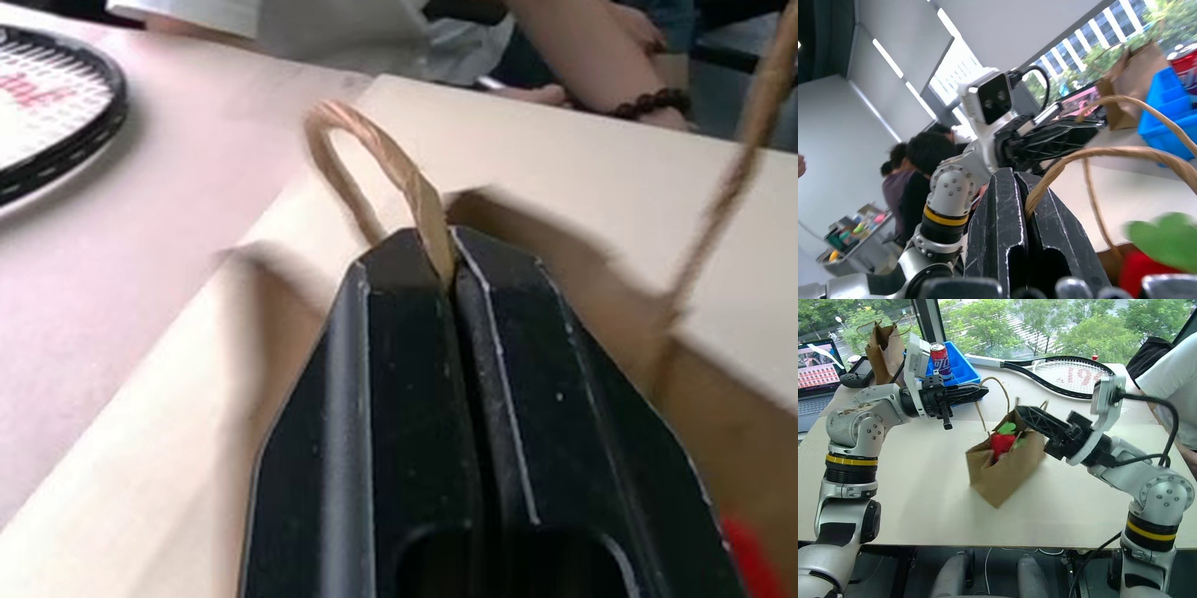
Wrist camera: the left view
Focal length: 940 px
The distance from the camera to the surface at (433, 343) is 7 centimeters.
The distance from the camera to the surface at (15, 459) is 35 centimeters.
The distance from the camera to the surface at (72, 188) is 51 centimeters.
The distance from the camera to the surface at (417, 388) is 7 centimeters.
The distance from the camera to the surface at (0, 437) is 36 centimeters.
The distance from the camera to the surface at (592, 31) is 94 centimeters.
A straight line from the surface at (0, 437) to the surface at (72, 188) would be 19 centimeters long.
